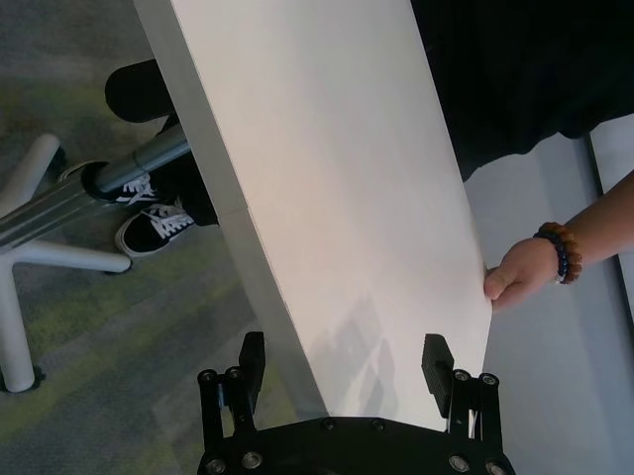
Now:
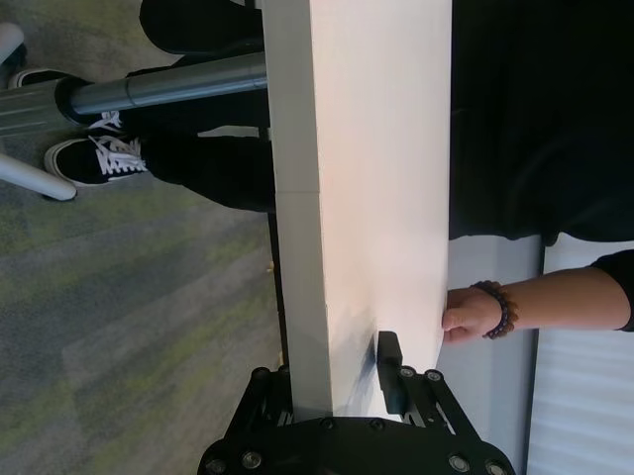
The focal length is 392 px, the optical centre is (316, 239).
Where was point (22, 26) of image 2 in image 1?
[57, 133]
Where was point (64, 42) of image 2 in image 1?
[93, 135]
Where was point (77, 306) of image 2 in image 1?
[156, 364]
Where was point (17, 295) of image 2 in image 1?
[103, 365]
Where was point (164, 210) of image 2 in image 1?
[213, 258]
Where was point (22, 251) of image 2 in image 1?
[98, 325]
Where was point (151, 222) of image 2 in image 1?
[203, 272]
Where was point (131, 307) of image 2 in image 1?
[204, 354]
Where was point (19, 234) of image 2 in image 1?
[92, 310]
